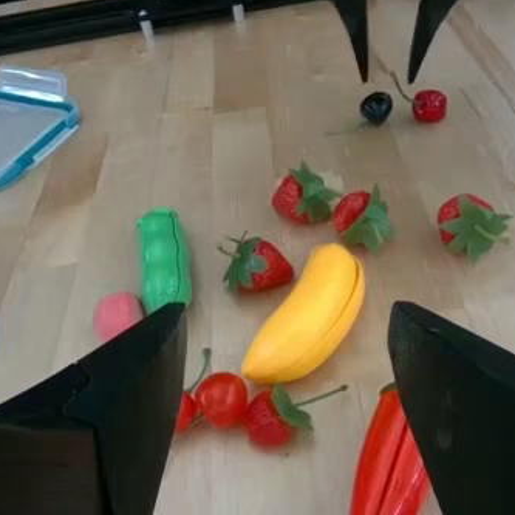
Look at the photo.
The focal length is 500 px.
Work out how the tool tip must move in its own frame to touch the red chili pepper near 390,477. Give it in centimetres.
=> right by 4.6, down by 9.8 and forward by 5.6
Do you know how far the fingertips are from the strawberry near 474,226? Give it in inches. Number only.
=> 8.2
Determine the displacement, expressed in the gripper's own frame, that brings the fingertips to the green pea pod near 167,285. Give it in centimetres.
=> left by 5.5, down by 6.4 and forward by 16.1
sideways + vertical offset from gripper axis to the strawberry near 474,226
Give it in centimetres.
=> right by 11.7 and down by 3.2
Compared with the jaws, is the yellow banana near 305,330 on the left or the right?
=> right
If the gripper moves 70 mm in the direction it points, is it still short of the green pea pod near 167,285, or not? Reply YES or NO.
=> YES
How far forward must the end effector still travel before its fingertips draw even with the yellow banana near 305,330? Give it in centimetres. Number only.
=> 11.9
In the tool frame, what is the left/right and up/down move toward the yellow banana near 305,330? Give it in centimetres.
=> right by 1.8 and down by 6.9
